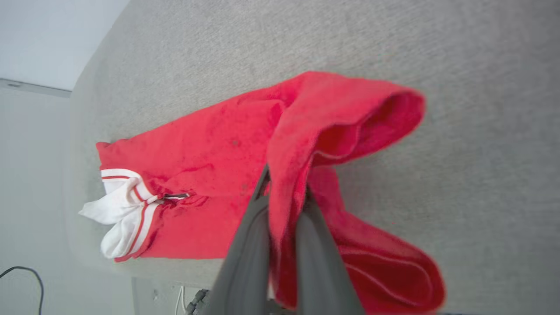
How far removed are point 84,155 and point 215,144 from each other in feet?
1.34

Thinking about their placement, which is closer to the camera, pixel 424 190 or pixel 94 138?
pixel 424 190

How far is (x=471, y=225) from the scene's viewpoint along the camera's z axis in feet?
0.38

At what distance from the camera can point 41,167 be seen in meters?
0.71

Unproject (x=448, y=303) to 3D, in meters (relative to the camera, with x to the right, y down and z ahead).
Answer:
(0.102, 0.090, 0.122)

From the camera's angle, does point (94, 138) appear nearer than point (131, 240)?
No

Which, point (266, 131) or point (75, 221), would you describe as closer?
point (266, 131)

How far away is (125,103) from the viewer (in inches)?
12.55

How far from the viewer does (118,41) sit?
36.5 cm

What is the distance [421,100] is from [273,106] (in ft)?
0.31

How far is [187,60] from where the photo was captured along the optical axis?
0.23 metres

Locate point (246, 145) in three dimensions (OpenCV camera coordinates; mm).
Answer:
(-27, -7, 178)

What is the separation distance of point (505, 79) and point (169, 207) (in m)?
0.29

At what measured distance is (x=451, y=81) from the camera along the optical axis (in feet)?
0.39

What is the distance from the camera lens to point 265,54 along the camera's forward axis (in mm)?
179

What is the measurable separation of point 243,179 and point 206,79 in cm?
11.3

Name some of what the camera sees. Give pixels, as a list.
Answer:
- garment [306,131]
- cable [31,270]

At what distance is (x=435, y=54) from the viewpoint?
12.2 cm
